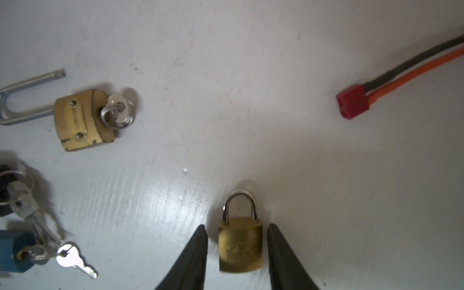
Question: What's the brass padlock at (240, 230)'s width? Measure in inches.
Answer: 1.0 in.

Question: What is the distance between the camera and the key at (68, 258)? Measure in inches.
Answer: 4.4 in.

